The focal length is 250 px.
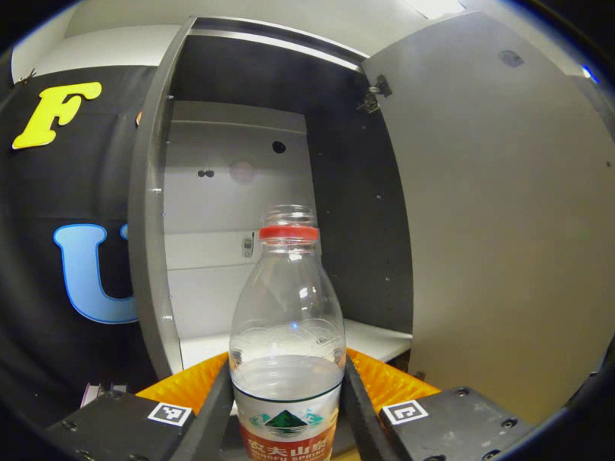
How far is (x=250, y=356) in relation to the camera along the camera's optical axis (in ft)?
0.308

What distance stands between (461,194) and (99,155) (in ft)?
2.777

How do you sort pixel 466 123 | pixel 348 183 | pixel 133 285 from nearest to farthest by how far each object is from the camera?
1. pixel 133 285
2. pixel 466 123
3. pixel 348 183

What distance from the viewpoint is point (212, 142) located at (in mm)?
479

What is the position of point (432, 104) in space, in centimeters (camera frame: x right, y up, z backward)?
(20.4, 22.6, -29.9)

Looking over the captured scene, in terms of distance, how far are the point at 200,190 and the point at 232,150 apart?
132 millimetres

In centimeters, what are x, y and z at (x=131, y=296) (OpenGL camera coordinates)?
(-43.6, -18.6, -46.7)

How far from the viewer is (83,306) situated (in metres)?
0.378

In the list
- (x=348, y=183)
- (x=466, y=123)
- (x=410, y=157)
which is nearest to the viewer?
(x=466, y=123)

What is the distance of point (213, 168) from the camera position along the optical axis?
47.4cm

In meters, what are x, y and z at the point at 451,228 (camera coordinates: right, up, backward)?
(0.211, 0.004, -0.309)

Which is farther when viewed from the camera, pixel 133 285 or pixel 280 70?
pixel 280 70

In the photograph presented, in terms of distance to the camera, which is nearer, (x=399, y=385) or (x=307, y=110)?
(x=399, y=385)

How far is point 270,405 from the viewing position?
0.081m

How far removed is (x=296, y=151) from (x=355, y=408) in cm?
59.7

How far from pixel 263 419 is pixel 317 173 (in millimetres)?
578

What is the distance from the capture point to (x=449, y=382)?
274 mm

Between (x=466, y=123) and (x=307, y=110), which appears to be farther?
(x=307, y=110)

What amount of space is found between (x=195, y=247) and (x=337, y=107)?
46.8 cm

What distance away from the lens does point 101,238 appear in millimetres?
448

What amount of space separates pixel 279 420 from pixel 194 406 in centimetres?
4.0

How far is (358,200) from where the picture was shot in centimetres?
47.8

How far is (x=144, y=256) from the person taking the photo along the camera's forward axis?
0.155 metres
